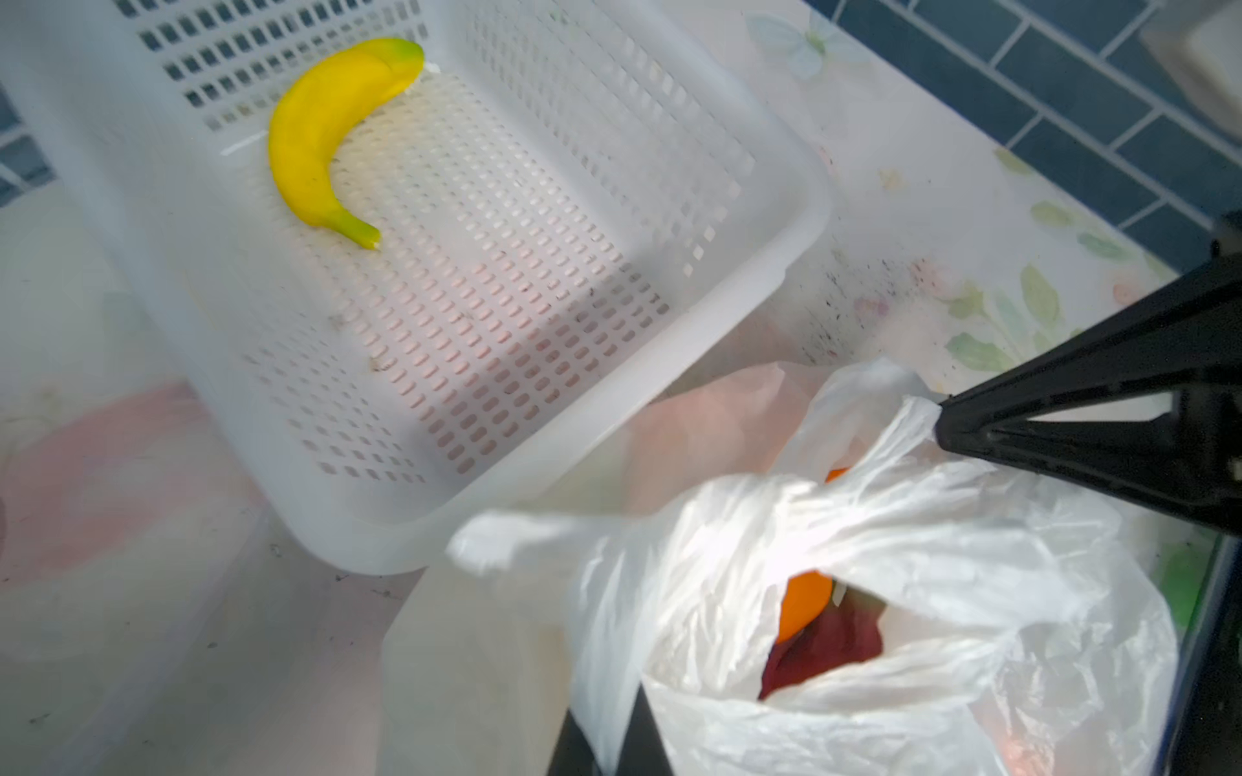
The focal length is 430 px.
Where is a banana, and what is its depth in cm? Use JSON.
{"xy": [369, 74], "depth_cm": 29.3}
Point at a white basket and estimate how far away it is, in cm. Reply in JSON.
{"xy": [592, 200], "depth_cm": 30.9}
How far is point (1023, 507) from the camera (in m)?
0.131
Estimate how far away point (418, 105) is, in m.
0.323
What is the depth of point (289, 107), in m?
0.266
